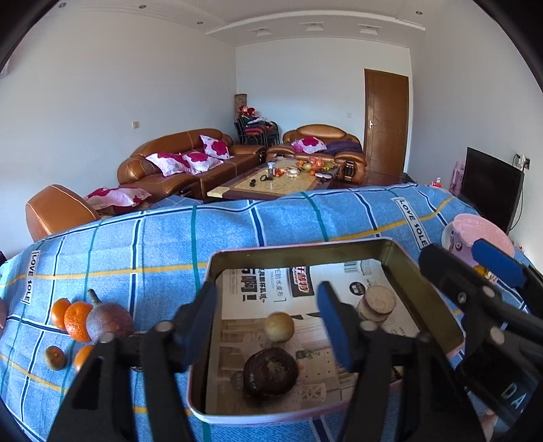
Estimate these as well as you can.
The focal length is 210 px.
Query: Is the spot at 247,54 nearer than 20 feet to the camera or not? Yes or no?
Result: Yes
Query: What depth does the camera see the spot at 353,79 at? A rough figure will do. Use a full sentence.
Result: The camera sees the spot at 353,79 at a depth of 9 feet.
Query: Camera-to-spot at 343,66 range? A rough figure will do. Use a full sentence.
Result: The camera sees the spot at 343,66 at a depth of 9 feet.
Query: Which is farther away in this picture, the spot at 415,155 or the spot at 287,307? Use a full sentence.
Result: Depth comparison of the spot at 415,155 and the spot at 287,307: the farther is the spot at 415,155.
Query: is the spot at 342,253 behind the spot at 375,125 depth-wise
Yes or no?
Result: No
